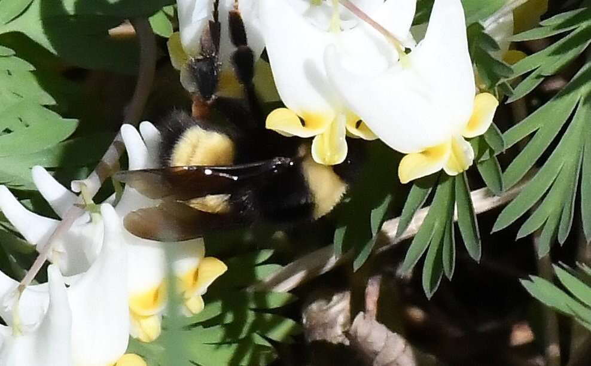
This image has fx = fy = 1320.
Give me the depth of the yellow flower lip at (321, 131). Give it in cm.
11.7
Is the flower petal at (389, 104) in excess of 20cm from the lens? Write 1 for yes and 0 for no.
0
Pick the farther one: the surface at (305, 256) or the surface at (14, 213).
surface at (305, 256)
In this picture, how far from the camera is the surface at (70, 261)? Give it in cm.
12.7
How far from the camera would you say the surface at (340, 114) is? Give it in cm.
11.9
